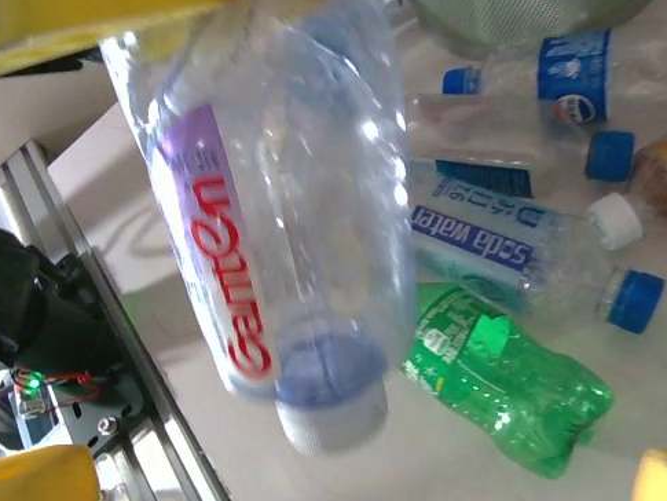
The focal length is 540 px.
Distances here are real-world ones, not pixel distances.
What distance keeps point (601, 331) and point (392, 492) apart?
0.156m

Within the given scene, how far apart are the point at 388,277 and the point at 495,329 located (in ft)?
0.558

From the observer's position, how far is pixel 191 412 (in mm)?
396

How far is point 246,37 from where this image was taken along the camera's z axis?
0.097 m

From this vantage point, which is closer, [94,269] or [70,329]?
[70,329]

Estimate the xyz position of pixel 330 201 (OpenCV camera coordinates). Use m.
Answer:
(0.000, -0.010, 0.111)

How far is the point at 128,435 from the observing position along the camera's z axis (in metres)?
0.412

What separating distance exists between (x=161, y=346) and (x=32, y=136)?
1.239ft

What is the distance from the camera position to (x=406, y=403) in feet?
1.096

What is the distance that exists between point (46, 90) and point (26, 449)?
0.401 meters

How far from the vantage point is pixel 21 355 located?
1.293ft

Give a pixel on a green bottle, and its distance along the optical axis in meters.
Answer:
[512,377], 0.262 meters

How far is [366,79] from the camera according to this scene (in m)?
0.108

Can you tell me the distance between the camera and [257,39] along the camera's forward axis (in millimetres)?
97

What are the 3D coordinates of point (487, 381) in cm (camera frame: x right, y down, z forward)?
(7.8, 6.6, 26.5)

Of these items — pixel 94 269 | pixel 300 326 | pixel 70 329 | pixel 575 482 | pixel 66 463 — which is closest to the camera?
pixel 66 463

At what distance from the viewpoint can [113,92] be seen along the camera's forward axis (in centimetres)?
67.5

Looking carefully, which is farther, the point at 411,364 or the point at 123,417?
the point at 123,417
